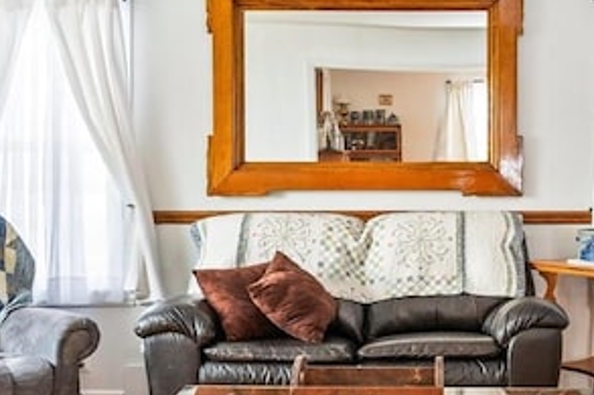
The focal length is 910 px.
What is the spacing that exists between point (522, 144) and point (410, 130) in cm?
57

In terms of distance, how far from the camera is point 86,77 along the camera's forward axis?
15.2 ft

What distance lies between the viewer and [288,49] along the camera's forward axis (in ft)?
15.3

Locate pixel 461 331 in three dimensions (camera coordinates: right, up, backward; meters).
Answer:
(0.72, -0.59, -3.94)

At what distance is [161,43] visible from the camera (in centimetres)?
475

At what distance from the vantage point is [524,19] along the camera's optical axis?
4.53 m

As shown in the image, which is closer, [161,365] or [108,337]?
[161,365]

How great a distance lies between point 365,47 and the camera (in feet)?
15.2

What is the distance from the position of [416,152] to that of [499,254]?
0.73 metres

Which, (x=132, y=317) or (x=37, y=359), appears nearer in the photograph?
(x=37, y=359)

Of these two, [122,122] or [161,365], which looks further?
[122,122]

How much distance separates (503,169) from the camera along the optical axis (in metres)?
4.50

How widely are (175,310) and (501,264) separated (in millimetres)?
1482

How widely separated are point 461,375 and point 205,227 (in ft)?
5.01

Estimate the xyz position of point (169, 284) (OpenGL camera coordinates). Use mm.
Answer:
(-636, -444, -4749)

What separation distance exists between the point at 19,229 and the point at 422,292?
2029 millimetres

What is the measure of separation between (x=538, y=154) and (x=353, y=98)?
981 mm

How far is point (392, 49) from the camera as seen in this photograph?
15.1 ft

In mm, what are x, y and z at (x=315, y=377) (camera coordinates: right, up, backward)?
(58, -549, -2777)

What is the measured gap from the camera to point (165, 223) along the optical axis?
4.74 meters

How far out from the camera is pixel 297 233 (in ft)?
14.3
